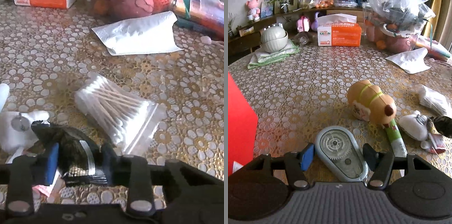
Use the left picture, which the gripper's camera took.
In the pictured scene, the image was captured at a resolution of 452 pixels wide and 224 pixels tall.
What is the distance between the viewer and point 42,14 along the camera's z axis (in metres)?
0.37

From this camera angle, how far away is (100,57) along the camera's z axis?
29.9 centimetres

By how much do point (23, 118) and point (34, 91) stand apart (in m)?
0.07

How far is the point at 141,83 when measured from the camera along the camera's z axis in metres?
0.28

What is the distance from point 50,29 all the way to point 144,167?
1.060 ft

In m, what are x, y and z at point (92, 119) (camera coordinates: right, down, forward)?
(-0.020, 0.008, 0.222)

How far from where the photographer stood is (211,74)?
0.31 meters

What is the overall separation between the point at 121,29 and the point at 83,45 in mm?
69

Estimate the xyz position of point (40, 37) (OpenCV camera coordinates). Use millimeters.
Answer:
(-119, -125, 319)

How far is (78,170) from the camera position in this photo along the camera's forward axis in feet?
0.40

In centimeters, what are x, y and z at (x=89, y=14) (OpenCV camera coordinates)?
(-4.1, -19.5, 38.1)

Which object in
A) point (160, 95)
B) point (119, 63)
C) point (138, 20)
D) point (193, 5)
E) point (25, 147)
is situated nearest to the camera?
point (25, 147)

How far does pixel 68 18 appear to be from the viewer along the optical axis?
14.32 inches

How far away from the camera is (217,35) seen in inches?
14.75

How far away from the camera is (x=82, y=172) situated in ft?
0.39

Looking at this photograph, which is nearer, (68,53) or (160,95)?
(160,95)

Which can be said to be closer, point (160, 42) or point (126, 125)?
point (126, 125)

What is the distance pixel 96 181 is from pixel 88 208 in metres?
0.06

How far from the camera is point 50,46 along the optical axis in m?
0.31

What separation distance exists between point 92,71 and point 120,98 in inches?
3.01

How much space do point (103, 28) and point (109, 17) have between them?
56mm

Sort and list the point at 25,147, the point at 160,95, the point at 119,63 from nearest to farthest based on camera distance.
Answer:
the point at 25,147 < the point at 160,95 < the point at 119,63

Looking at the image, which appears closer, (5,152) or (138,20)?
(5,152)
